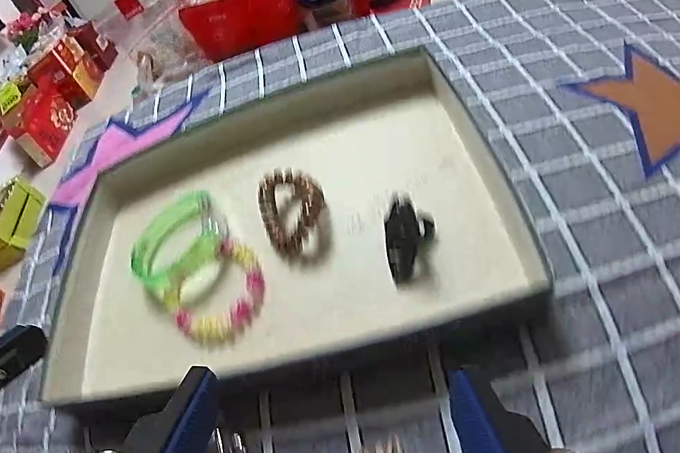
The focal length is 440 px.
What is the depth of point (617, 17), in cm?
29.5
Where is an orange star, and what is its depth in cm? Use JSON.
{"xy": [671, 112], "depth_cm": 22.2}
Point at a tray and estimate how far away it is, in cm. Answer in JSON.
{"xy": [385, 128], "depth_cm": 29.2}
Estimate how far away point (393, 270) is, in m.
0.218
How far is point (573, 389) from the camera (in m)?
0.165
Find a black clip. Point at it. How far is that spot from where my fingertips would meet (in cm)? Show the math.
Where the fingertips would meet: pixel (335, 385), depth ≈ 12.9 cm
Black clip: pixel (408, 230), depth ≈ 21.1 cm
Ahead = object depth − fingertip depth = 21.1 − 12.9 = 8.2 cm
Right of the fingertips ≈ 3.6 cm
Down from the fingertips ≈ -5.4 cm
Straight-line distance = √(ahead² + right² + down²) = √(8.2² + 3.6² + (-5.4)²) = 10.5 cm
